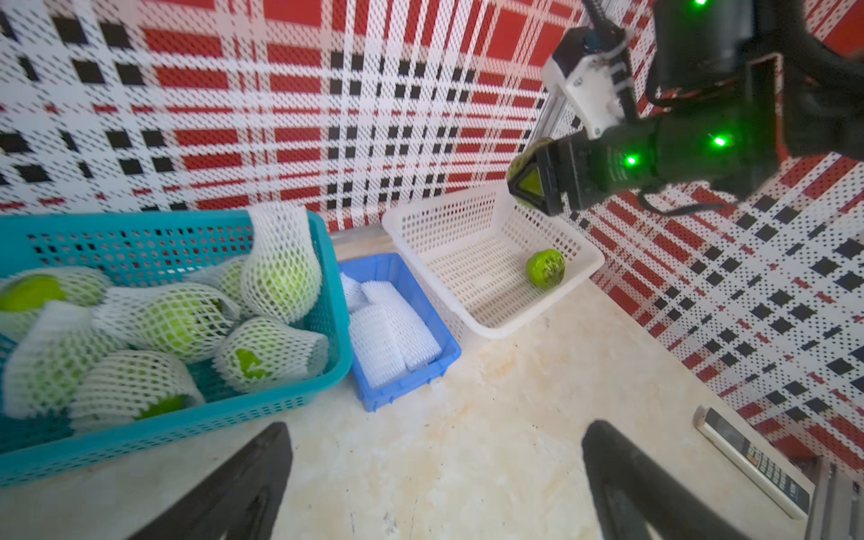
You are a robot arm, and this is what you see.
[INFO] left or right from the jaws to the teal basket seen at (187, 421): Left
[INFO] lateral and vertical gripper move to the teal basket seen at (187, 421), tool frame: Left 19.4 centimeters and down 11.9 centimeters
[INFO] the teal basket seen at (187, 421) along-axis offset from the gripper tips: 9.7 centimeters
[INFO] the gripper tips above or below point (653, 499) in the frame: Above
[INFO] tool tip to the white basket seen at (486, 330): 28.5 centimeters
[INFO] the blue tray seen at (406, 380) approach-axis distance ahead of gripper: 19.7 centimeters
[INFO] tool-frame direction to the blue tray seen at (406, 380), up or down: Down
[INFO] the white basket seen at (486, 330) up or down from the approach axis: Down
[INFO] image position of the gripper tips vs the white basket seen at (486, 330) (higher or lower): Lower
